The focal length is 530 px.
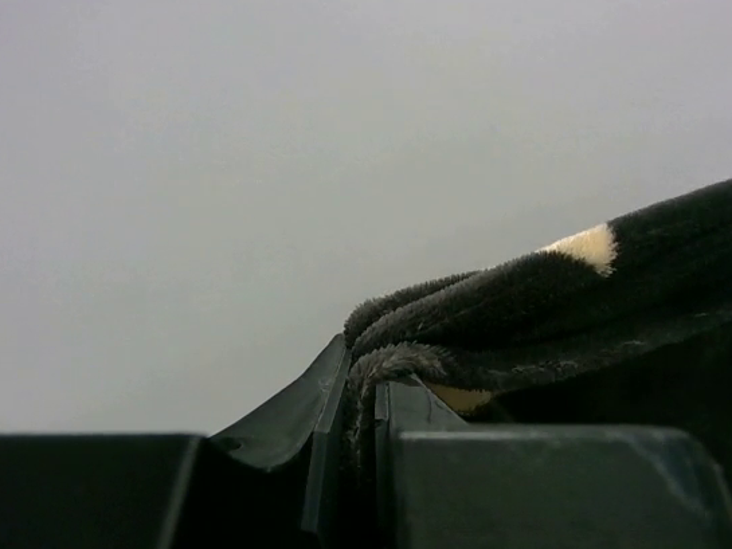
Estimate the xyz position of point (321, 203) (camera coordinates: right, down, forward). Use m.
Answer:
(-0.045, -0.073, 0.545)

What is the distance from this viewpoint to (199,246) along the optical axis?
0.520 m

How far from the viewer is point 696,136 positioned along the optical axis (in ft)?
2.098

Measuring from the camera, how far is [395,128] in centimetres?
54.9

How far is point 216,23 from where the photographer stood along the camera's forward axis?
19.07 inches

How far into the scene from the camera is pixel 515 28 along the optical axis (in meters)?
0.563

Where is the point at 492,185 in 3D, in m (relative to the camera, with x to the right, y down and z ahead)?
(0.142, -0.100, 0.589)

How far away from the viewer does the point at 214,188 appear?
0.513 meters

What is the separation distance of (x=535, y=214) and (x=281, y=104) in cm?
30.9

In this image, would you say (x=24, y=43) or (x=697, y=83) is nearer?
(x=24, y=43)

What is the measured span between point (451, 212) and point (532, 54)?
0.194 metres

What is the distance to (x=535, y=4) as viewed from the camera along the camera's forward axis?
563 millimetres

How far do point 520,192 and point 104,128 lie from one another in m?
0.430

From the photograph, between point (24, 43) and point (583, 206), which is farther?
point (583, 206)

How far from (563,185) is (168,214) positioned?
1.426 ft

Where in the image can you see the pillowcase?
(544, 302)

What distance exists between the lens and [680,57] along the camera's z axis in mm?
609
